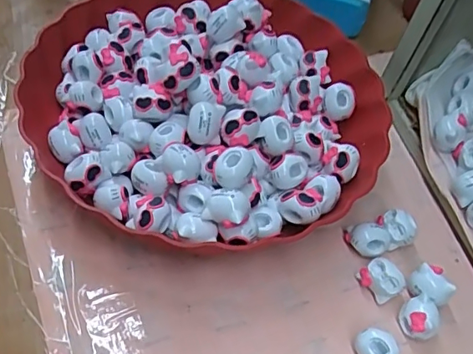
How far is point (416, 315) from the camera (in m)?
0.303
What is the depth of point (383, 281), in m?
0.317
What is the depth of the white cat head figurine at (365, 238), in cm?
34.1
